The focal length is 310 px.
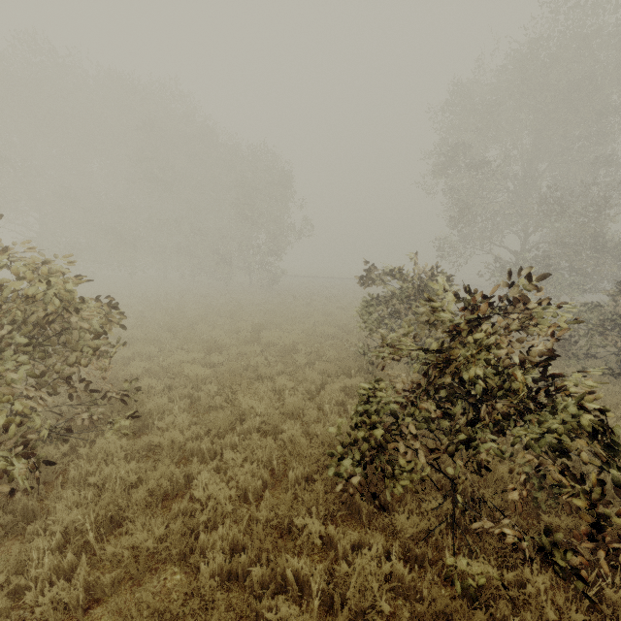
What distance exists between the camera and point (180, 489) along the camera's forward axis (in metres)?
4.79

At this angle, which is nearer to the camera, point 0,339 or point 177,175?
point 0,339

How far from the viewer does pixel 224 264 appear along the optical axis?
2453 centimetres

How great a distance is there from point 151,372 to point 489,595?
829cm

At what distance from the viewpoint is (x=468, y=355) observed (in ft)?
9.95

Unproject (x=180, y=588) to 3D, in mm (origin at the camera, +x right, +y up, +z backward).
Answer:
(-1431, -3071, -3430)

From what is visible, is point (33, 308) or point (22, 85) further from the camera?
point (22, 85)

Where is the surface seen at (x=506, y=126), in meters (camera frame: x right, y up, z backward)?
(12.50, 11.75, -19.84)

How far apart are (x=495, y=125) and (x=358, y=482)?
80.9 feet

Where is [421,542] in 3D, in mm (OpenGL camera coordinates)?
(1344, -2811, -3756)

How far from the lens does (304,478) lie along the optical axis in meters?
4.90

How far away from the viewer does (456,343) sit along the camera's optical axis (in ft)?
12.7

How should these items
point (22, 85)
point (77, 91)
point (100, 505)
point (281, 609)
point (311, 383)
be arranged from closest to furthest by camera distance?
point (281, 609) < point (100, 505) < point (311, 383) < point (22, 85) < point (77, 91)

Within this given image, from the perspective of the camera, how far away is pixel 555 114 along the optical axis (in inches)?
674

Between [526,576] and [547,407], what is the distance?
1782mm

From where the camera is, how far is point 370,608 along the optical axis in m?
3.27

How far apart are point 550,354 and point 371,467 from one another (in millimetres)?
3270

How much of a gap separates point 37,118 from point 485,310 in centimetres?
3173

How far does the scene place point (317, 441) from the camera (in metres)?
5.53

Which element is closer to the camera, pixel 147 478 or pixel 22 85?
pixel 147 478

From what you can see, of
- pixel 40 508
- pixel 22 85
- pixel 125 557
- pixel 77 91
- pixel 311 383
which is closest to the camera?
pixel 125 557

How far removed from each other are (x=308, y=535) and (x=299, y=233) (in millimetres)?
26271
